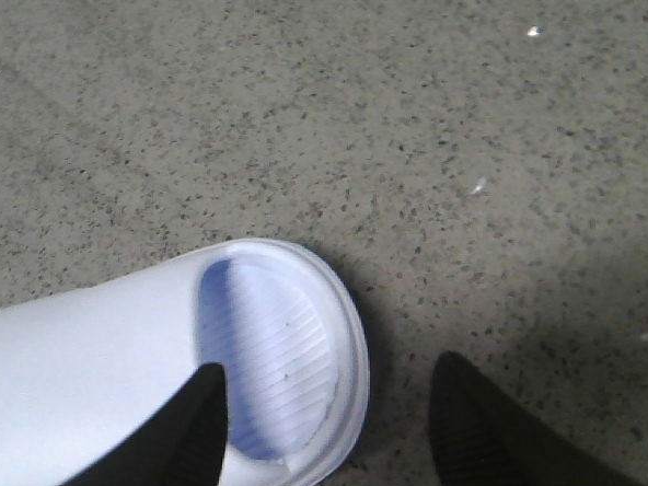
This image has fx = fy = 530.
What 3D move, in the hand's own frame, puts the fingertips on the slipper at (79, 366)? Left: 8.1 cm, down: 2.5 cm, forward: 5.2 cm.
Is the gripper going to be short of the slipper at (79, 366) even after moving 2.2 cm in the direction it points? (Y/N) Y.
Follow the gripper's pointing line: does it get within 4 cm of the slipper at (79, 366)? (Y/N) N.
